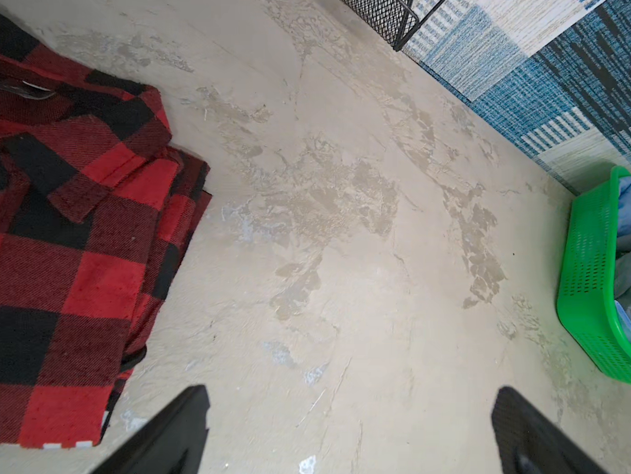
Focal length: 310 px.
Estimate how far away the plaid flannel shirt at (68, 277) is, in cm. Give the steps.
True size ≈ 26.1 cm
Opposite edges: (68, 59), (68, 447)
Size in the image = 447 - 59 = 388 px
Distance = focal length * true size / size in the image = 310 * 26.1 / 388 = 20.9 cm
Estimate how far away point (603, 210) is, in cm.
56.9
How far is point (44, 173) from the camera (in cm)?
18.8
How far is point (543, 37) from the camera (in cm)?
46.9
